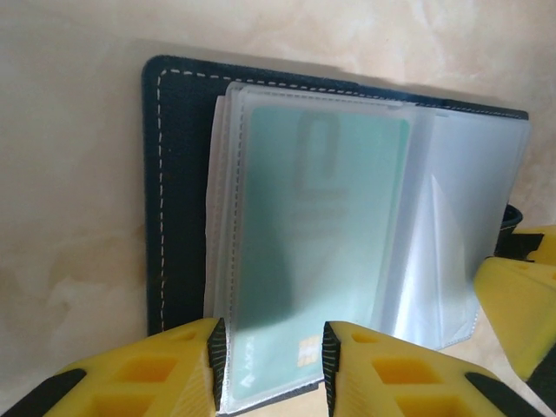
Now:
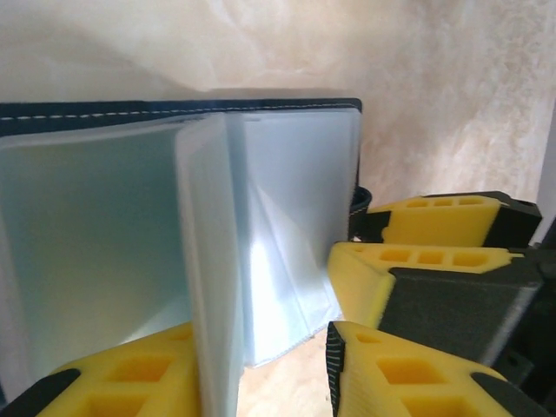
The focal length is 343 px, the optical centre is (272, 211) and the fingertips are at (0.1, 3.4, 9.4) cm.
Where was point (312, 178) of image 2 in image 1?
[478, 184]
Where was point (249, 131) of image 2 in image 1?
[437, 125]
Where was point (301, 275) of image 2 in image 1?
[448, 284]
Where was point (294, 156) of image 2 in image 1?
[468, 159]
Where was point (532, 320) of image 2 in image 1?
out of view
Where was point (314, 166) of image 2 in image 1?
[482, 172]
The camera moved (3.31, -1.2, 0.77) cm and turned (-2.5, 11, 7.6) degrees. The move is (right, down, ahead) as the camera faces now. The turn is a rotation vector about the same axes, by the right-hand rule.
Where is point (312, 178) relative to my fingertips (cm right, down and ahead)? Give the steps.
Match in image 1: (478, 184)
Lens distortion: small
Corrected for the turn = (478, 184) rotated by (2.5, -11, -7.6) degrees = (392, 151)
Disparity in x = 392 − 312 = 80 px
Pixels from centre = 392 − 272 = 120 px
Depth = (focal length × move right − pixels from centre × move ahead) / disparity = (343 × 3.31 − 120 × 0.77) / 80 = (1135.33 − 92.4) / 80 = 1042.93 / 80 = 13.0 cm
Right of the camera = (x − centre x) × depth / focal length = (312 − 272) × 13.0 / 343 = 1.5 cm
Down from the camera = (y − centre y) × depth / focal length = (178 − 211) × 13.0 / 343 = -1.3 cm
Offset = (right, down, depth) − fingertips = (1.5, -1.3, 13.0) − (0.1, 3.4, 9.4) = (1.4, -4.7, 3.6) cm
Between the fingers? no
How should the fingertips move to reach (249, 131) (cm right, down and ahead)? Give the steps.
Match in image 1: (437, 125)
Lens distortion: small
Corrected for the turn = (437, 125) rotated by (2.5, -11, -7.6) degrees = (351, 99)
Disparity in x = 351 − 249 = 102 px
Pixels from centre = 351 − 272 = 79 px
Depth = (focal length × move right − pixels from centre × move ahead) / disparity = (343 × 3.31 − 79 × 0.77) / 102 = (1135.33 − 60.83) / 102 = 1074.5 / 102 = 10.5 cm
Right of the camera = (x − centre x) × depth / focal length = (249 − 272) × 10.5 / 343 = -0.7 cm
Down from the camera = (y − centre y) × depth / focal length = (131 − 211) × 10.5 / 343 = -2.4 cm
Offset = (right, down, depth) − fingertips = (-0.7, -2.4, 10.5) − (0.1, 3.4, 9.4) = (-0.8, -5.8, 1.1) cm
Between the fingers? no
